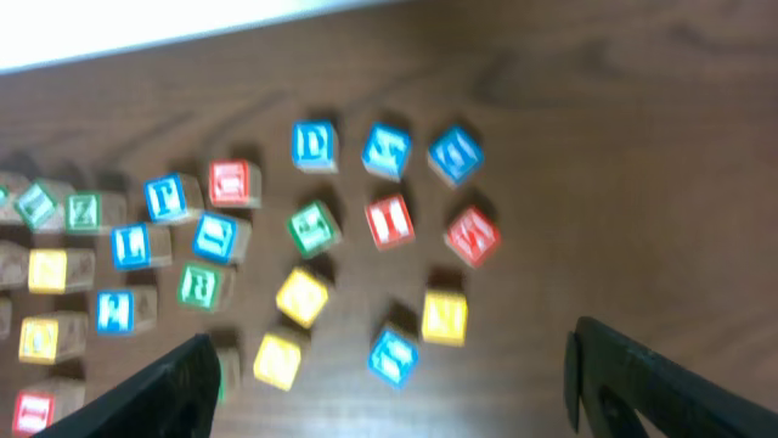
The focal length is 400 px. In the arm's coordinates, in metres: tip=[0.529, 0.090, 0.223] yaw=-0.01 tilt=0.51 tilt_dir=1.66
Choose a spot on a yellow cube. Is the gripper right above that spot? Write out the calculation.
Yellow cube: at (444, 324)
Spot straight below the gripper: (401, 282)
Gap right in the image ~ 0.031 m
Gap up in the image ~ -0.028 m
Image right, in the arm's axes = (cos(yaw), sin(yaw)) = (cos(-0.01), sin(-0.01)) = (1.000, -0.010)
Image up, in the arm's axes = (-sin(yaw), cos(yaw)) = (0.010, 1.000)
Move = gap right * image right + gap up * image up = 0.031 * (1.000, -0.010) + (-0.028) * (0.010, 1.000) = (0.031, -0.028) m
Goal = tip + move = (0.529, 0.090) + (0.031, -0.028) = (0.560, 0.062) m
Distance to move = sqrt(0.031**2 + (-0.028)**2) = 0.042 m
Lined up (within 0.02 m)? 0.042 >= 0.02, so no
